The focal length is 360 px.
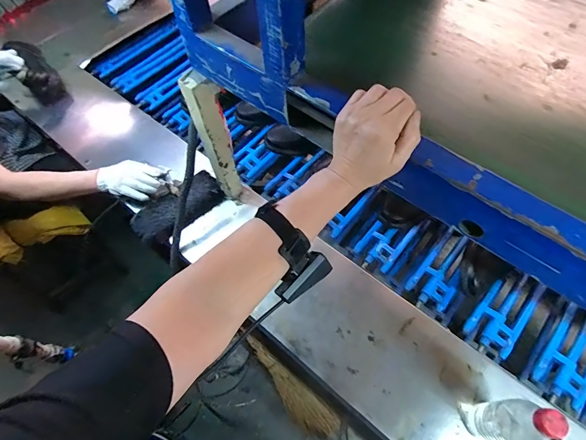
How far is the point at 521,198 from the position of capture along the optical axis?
372 mm

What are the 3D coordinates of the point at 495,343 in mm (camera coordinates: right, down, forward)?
(402, 245, 713)

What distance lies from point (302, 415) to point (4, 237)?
108.2 cm

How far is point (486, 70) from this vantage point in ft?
1.576

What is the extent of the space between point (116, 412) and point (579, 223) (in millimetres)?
444

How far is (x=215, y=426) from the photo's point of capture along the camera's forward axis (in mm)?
1253

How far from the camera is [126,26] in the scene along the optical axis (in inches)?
49.35

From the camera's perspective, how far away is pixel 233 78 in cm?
54.6

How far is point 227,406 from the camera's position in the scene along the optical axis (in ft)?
4.188

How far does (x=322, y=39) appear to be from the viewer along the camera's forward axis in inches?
26.96

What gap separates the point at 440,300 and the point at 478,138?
16.99 inches

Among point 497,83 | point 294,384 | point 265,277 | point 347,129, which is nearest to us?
point 265,277

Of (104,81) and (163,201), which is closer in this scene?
(163,201)

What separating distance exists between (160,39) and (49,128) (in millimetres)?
479

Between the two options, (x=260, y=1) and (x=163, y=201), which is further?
(x=163, y=201)

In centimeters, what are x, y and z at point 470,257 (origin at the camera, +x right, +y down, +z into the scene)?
(37.8, 8.0, 76.7)

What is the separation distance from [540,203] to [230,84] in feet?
1.448

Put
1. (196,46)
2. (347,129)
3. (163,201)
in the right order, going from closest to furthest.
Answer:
(347,129)
(196,46)
(163,201)

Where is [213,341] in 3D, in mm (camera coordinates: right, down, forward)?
(-73, 112, 332)

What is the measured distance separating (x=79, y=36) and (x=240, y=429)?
1500 millimetres

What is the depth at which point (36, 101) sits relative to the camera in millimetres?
1053

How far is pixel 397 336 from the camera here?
2.289 feet

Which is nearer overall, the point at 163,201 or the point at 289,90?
the point at 289,90
